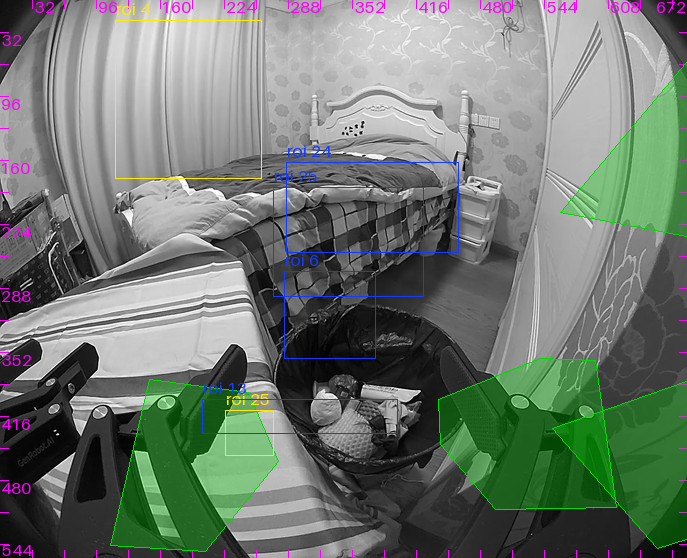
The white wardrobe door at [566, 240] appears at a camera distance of 0.333 m.
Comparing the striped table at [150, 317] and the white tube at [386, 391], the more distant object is the white tube.
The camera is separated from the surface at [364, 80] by 1.943 m.
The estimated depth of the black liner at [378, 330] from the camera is 0.445 m.
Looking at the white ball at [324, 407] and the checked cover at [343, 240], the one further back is the checked cover.
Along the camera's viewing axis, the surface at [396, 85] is 1.801 m out.
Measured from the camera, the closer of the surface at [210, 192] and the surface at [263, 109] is the surface at [210, 192].
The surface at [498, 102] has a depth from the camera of 1.390 m.
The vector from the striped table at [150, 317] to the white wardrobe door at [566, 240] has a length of 0.675 m.
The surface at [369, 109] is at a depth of 2.016 m.
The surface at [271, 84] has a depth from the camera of 2.090 m.
